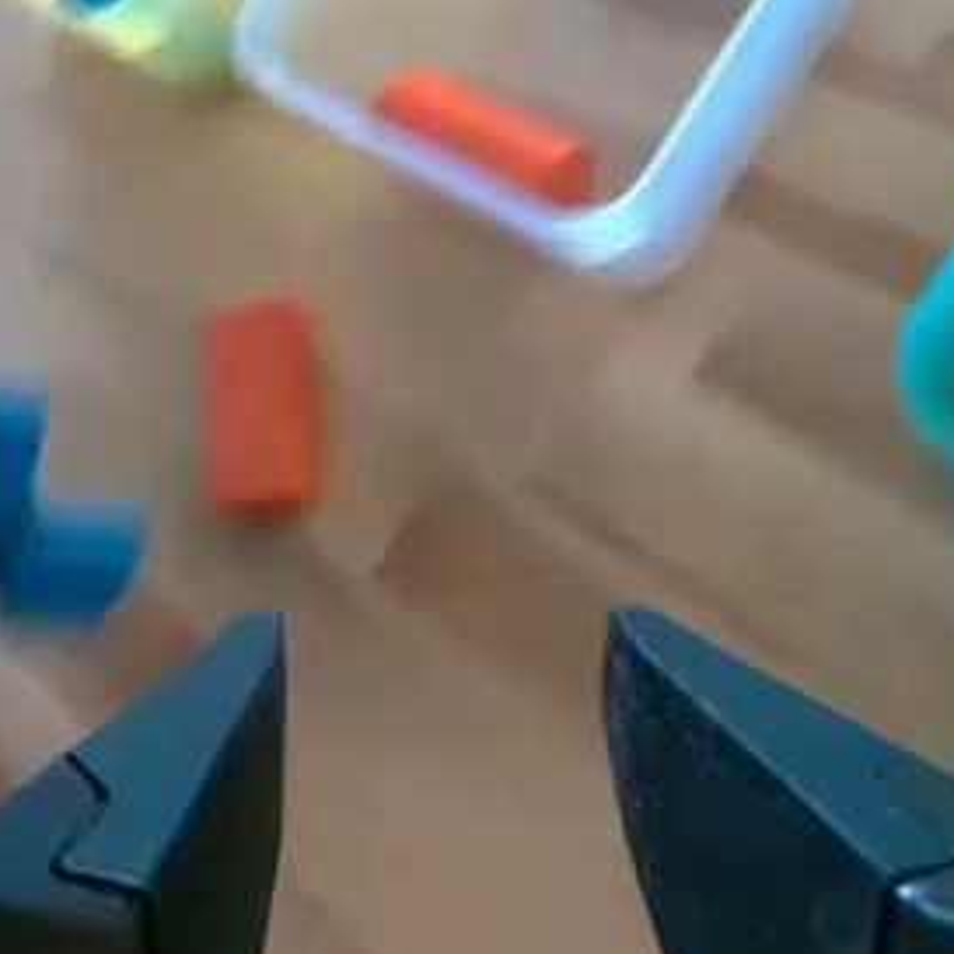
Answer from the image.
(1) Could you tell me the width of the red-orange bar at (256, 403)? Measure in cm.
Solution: about 3.7 centimetres
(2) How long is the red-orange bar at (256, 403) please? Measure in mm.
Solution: about 66 millimetres
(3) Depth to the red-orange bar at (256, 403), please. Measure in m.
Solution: about 0.335 metres
